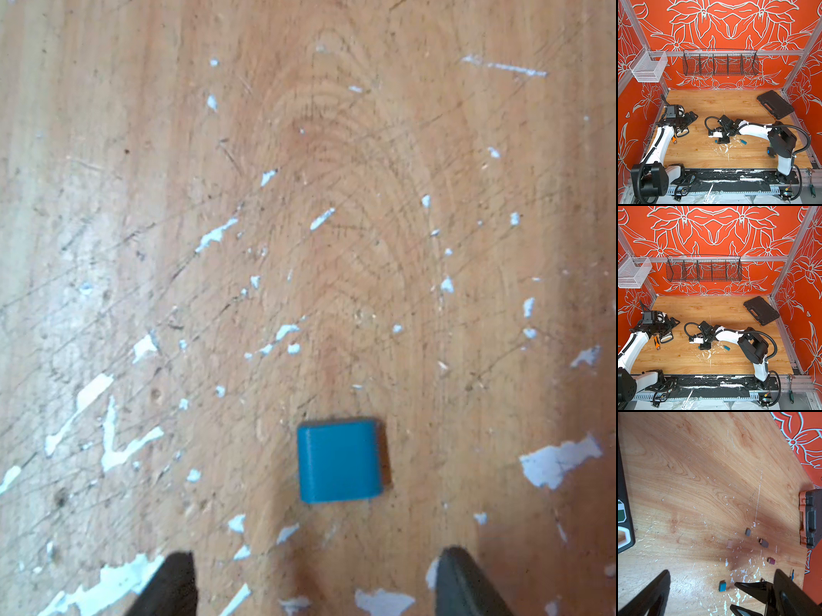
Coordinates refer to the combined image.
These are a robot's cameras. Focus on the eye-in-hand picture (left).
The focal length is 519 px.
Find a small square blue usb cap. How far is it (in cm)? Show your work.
Location: (338, 460)
Endpoints: (298, 464), (386, 456)
Size in the image = sqrt((386 - 298)^2 + (464 - 456)^2) = 88 px
Real size ≈ 2.1 cm
Distance = focal length * real size / size in the image = 519 * 2.1 / 88 = 12.4 cm
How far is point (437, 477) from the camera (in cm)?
12.7
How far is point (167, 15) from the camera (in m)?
0.135
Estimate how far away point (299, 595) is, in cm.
12.6
